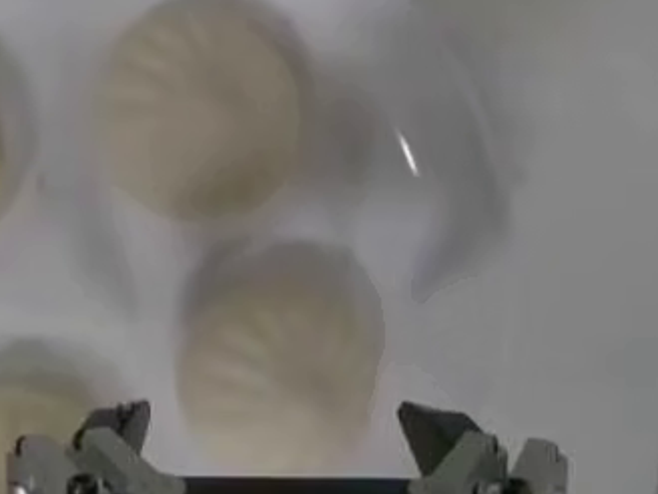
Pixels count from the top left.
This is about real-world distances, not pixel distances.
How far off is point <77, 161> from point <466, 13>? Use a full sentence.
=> The real-world distance between point <466, 13> and point <77, 161> is approximately 0.180m.
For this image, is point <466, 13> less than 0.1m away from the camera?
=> no
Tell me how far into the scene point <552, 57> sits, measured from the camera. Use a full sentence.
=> Along the camera's viewing axis, point <552, 57> is 0.315m out.
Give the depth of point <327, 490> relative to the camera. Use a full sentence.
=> Point <327, 490> appears at a camera distance of 0.161m.
